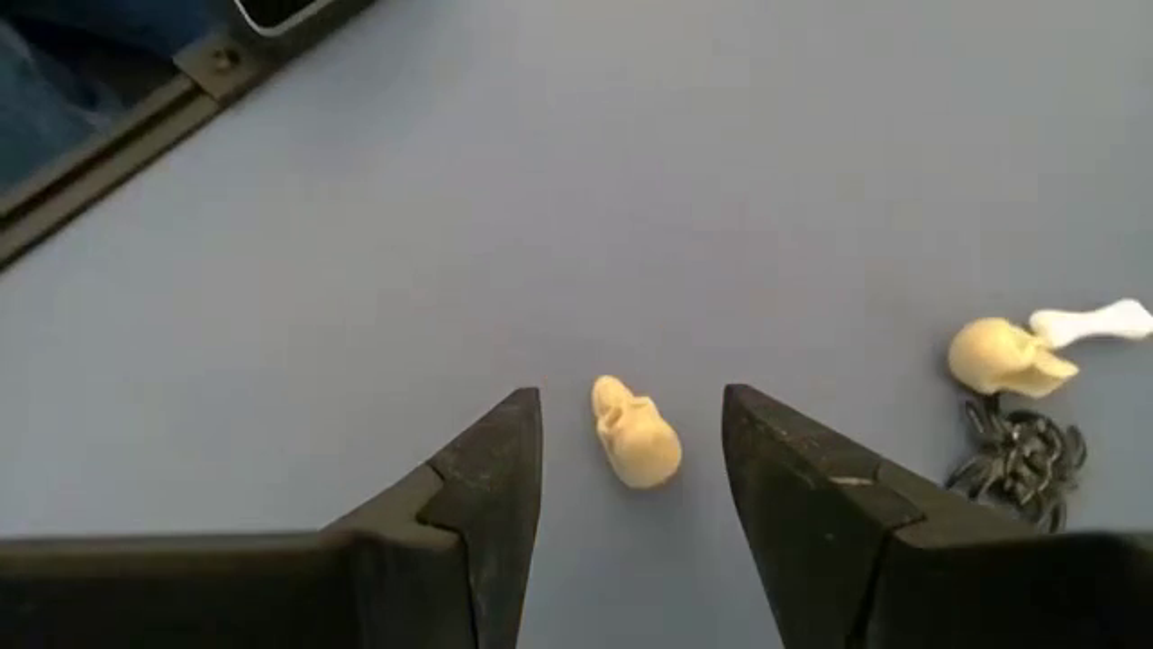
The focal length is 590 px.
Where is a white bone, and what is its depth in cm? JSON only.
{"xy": [1096, 325], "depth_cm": 13.5}
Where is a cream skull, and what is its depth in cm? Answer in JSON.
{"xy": [635, 433], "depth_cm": 11.8}
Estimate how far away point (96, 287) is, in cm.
14.9
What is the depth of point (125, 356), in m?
0.141
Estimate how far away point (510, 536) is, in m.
0.078
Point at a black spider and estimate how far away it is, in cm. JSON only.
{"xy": [1018, 449], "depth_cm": 12.4}
